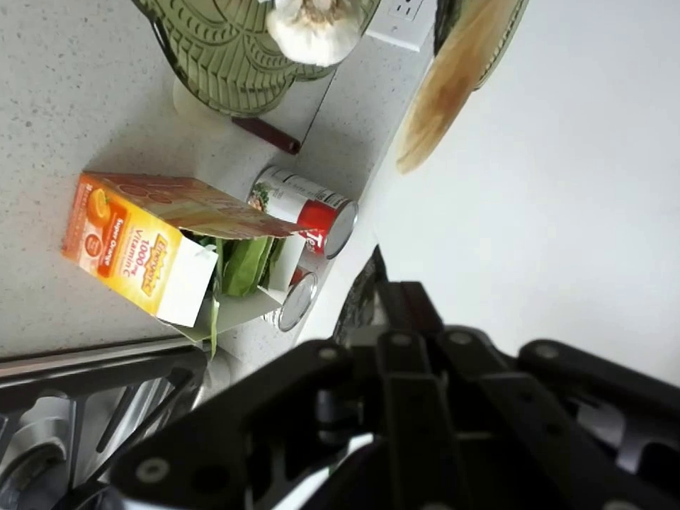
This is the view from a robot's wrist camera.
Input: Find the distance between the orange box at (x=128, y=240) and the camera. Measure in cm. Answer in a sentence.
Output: Seen from the camera, the orange box at (x=128, y=240) lies at a depth of 35.2 centimetres.
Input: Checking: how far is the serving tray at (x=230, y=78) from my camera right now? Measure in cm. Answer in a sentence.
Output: The camera is separated from the serving tray at (x=230, y=78) by 29.8 centimetres.
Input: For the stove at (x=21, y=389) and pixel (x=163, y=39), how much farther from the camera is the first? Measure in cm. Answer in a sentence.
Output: The depth of the stove at (x=21, y=389) minus the depth of pixel (x=163, y=39) comes out to 13.4 centimetres.
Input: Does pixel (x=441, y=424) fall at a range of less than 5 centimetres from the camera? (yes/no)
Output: no
